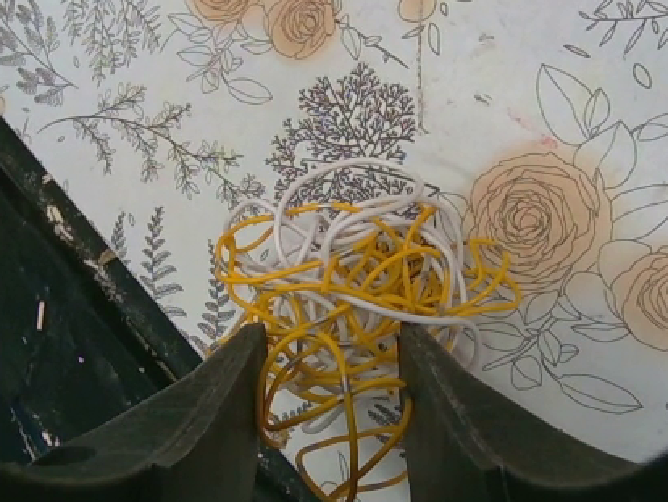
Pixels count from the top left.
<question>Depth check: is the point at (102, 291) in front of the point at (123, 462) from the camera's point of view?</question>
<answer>No.</answer>
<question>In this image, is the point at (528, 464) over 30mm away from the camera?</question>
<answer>Yes.</answer>
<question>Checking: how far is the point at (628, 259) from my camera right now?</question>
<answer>I'd say 164mm.</answer>
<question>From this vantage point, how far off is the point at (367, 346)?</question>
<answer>About 161mm.</answer>
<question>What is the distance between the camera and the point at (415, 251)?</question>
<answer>Roughly 161mm.</answer>
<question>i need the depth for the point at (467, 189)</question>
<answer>Its depth is about 186mm.</answer>
